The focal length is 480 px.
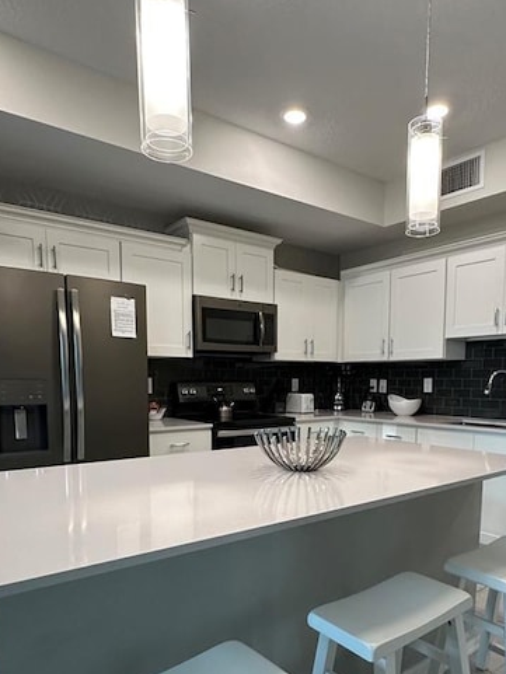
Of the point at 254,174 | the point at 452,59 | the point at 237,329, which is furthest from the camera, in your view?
the point at 237,329

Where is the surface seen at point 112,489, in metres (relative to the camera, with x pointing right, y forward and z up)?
(-0.39, 1.32, -0.44)

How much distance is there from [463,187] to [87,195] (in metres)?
2.56

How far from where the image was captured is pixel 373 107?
2.98 m

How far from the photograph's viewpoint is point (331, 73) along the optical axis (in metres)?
2.72

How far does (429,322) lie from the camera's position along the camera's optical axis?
3.88m

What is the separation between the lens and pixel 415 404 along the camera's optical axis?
4022mm

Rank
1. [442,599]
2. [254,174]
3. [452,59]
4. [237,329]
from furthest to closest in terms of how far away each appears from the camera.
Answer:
1. [237,329]
2. [254,174]
3. [452,59]
4. [442,599]

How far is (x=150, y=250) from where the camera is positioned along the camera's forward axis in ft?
11.7

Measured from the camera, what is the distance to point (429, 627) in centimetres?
110

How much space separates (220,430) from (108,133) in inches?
74.9

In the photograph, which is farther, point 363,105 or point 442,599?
point 363,105

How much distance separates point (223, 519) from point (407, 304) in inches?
134

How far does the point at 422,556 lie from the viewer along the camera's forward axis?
1725mm

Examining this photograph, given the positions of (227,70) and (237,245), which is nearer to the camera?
(227,70)

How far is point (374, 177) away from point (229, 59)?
1.64 meters

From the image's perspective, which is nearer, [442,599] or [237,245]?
[442,599]

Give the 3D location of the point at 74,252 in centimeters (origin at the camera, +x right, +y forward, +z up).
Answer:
(-110, 326, 48)

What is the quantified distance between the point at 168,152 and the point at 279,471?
1020mm

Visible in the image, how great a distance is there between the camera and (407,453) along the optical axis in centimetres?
194

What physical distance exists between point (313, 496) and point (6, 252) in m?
2.57

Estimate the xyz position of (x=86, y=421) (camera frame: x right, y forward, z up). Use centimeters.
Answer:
(-95, 280, -51)

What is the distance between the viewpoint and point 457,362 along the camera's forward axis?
398 centimetres
